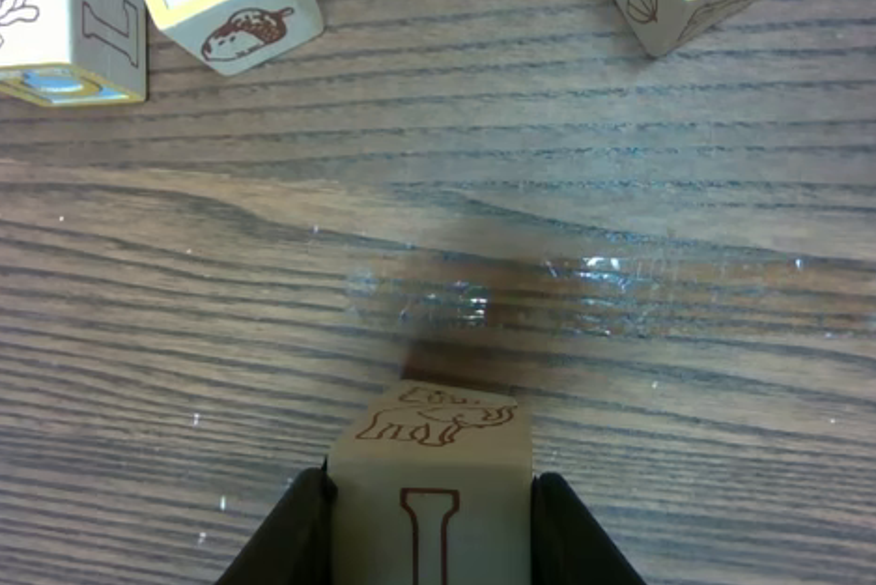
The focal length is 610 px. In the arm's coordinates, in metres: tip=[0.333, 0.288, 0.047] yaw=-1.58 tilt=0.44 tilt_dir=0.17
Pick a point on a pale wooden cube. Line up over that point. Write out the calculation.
Pale wooden cube: pixel (430, 464)
Going straight down, the gripper lands at: (450, 506)
Error right in the image ≈ -0.002 m
Error up in the image ≈ 0.010 m
Image right, in the arm's axes = (cos(yaw), sin(yaw)) = (cos(-1.58), sin(-1.58)) = (-0.009, -1.000)
Image up, in the arm's axes = (-sin(yaw), cos(yaw)) = (1.000, -0.009)
Move = error right × image right + error up × image up = -0.002 × (-0.009, -1.000) + 0.010 × (1.000, -0.009) = (0.010, 0.002) m
New position = tip + move = (0.333, 0.288) + (0.010, 0.002) = (0.343, 0.290) m
Length of the move = √(0.010² + 0.002²) = 0.010 m
Lined up before moving (within 0.02 m)? 0.010 < 0.02, so yes
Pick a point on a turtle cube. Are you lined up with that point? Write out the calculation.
Turtle cube: pixel (43, 27)
Going straight down, the gripper lands at: (450, 506)
Error right in the image ≈ -0.092 m
Error up in the image ≈ 0.091 m
Image right, in the arm's axes = (cos(yaw), sin(yaw)) = (cos(-1.58), sin(-1.58)) = (-0.009, -1.000)
Image up, in the arm's axes = (-sin(yaw), cos(yaw)) = (1.000, -0.009)
Move = error right × image right + error up × image up = -0.092 × (-0.009, -1.000) + 0.091 × (1.000, -0.009) = (0.092, 0.091) m
New position = tip + move = (0.333, 0.288) + (0.092, 0.091) = (0.425, 0.379) m
Length of the move = √(0.092² + 0.091²) = 0.129 m
Lined up (within 0.02 m)? 0.129 ≥ 0.02, so no
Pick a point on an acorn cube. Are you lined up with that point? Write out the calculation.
Acorn cube: pixel (225, 8)
Going straight down, the gripper lands at: (450, 506)
Error right in the image ≈ -0.051 m
Error up in the image ≈ 0.094 m
Image right, in the arm's axes = (cos(yaw), sin(yaw)) = (cos(-1.58), sin(-1.58)) = (-0.009, -1.000)
Image up, in the arm's axes = (-sin(yaw), cos(yaw)) = (1.000, -0.009)
Move = error right × image right + error up × image up = -0.051 × (-0.009, -1.000) + 0.094 × (1.000, -0.009) = (0.094, 0.050) m
New position = tip + move = (0.333, 0.288) + (0.094, 0.050) = (0.427, 0.338) m
Length of the move = √(0.094² + 0.050²) = 0.106 m
Lined up (within 0.02 m)? 0.106 ≥ 0.02, so no
